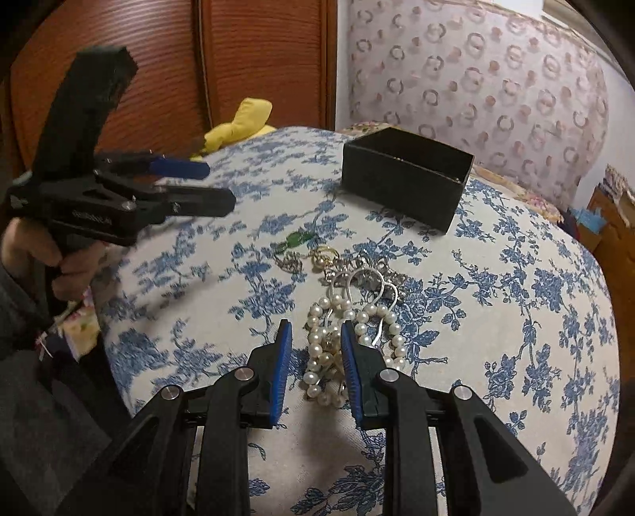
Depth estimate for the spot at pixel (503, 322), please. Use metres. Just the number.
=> 0.148
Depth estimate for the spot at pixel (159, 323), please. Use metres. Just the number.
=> 0.152
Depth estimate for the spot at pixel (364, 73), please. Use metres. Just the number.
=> 1.646
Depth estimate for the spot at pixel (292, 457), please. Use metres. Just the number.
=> 0.098
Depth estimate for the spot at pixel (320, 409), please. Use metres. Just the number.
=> 0.118
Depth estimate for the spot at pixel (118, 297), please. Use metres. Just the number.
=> 0.166
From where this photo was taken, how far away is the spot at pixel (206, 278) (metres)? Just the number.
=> 0.183
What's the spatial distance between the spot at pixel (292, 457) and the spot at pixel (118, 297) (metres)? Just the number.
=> 0.194
